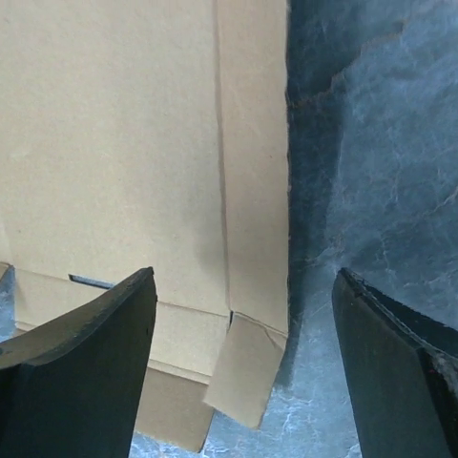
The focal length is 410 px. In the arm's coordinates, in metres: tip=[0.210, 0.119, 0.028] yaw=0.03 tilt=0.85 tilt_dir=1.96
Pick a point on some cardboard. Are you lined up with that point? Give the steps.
Cardboard: at (66, 138)
Spot straight below the gripper: (257, 269)
Offset right in the image ≈ -0.083 m
Offset up in the image ≈ 0.054 m
Image right, in the arm's axes = (cos(yaw), sin(yaw)) = (cos(0.03), sin(0.03)) = (1.000, 0.030)
Image up, in the arm's axes = (-sin(yaw), cos(yaw)) = (-0.030, 1.000)
Move = offset right · image right + offset up · image up = -0.083 · (1.000, 0.030) + 0.054 · (-0.030, 1.000) = (-0.085, 0.052) m
New position = tip + move = (0.210, 0.119) + (-0.085, 0.052) = (0.125, 0.171) m
Length of the move = √((-0.085)² + 0.052²) = 0.100 m
Lined up (within 0.02 m)? 0.100 ≥ 0.02, so no
